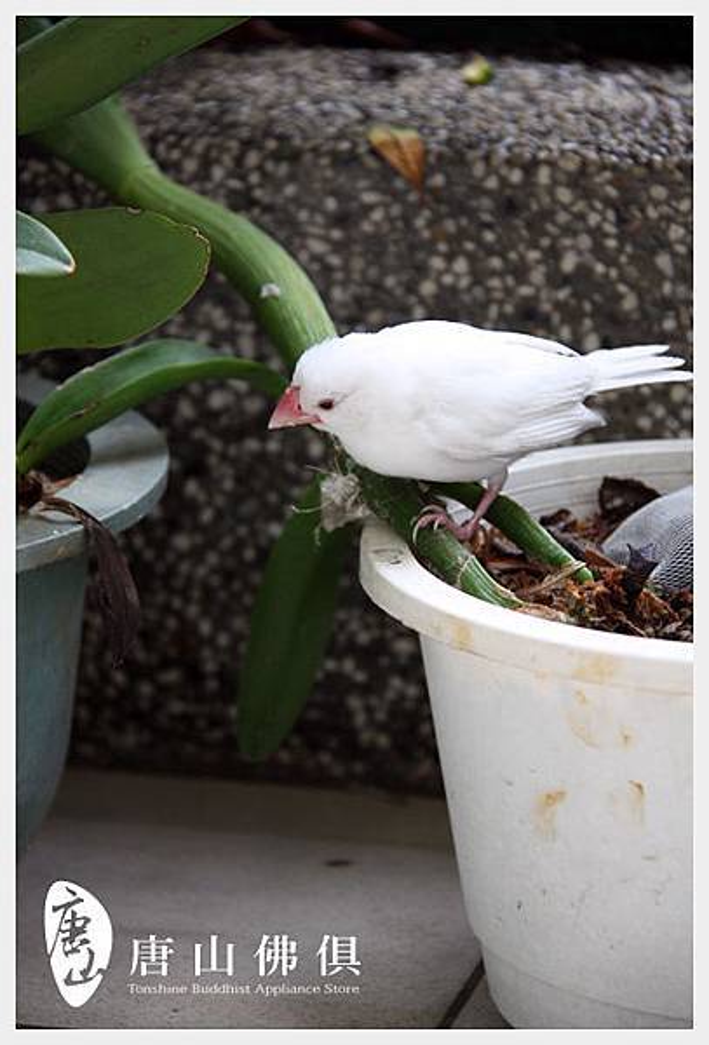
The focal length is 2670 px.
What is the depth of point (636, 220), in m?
1.072
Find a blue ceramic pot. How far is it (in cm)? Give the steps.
Pixel: (61, 594)
Edge pixels: (20, 852), (121, 417)
Span in pixels = √((121 - 20)² + (852 - 417)²) = 447 px
Physical span ≈ 16.1 cm
Distance = focal length · physical span / span in pixels = 2670 · 16.1 / 447 = 96.2 cm
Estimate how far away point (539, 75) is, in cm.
112.0
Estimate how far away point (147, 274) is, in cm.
90.0
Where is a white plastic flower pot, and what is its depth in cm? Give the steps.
Pixel: (565, 775)
Edge pixels: (513, 472), (607, 1026)
Span in pixels = √((607 - 513)² + (1026 - 472)²) = 562 px
Physical span ≈ 17.8 cm
Distance = focal length · physical span / span in pixels = 2670 · 17.8 / 562 = 84.6 cm
